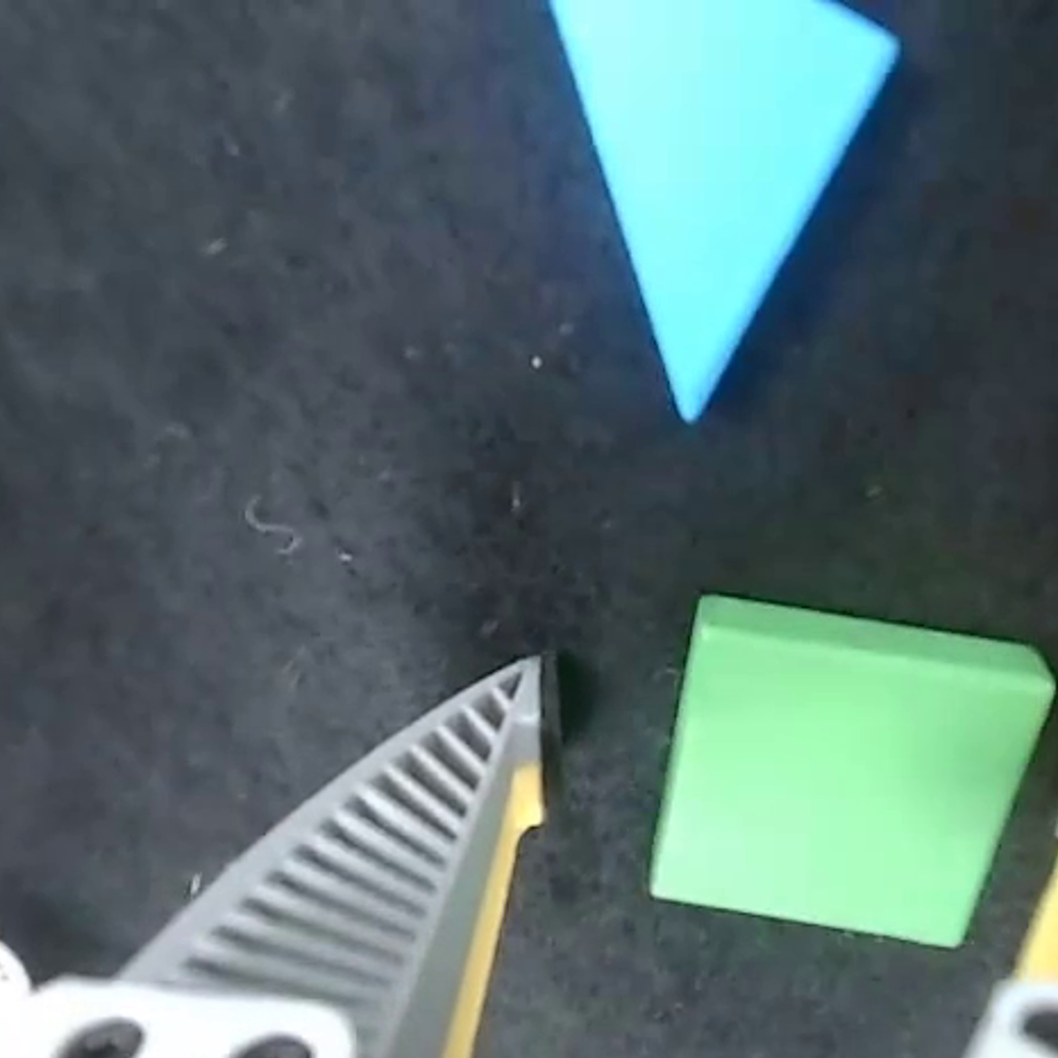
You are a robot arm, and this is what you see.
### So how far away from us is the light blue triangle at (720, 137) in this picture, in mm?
About 82 mm from the camera.

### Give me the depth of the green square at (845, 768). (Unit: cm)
That's 10.4 cm.

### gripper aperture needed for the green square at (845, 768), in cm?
Around 3.4 cm across.

